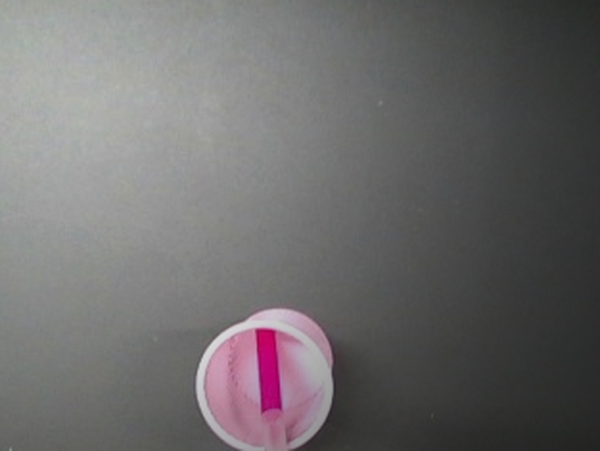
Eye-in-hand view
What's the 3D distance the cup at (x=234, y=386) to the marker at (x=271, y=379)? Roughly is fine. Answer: Roughly 0.06 m
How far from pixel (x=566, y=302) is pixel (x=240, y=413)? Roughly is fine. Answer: Roughly 0.26 m
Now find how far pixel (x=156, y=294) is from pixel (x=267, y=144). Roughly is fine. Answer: Roughly 0.14 m
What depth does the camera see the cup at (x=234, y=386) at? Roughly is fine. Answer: Roughly 0.56 m
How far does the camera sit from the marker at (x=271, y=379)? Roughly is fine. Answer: Roughly 0.51 m
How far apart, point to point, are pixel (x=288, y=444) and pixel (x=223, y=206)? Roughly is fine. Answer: Roughly 0.19 m
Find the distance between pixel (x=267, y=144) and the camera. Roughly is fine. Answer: Roughly 0.57 m
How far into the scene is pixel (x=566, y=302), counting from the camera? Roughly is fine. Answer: Roughly 0.55 m
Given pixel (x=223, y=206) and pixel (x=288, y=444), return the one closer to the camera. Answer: Pixel (x=288, y=444)
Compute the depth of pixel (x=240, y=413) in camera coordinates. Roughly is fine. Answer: Roughly 0.53 m
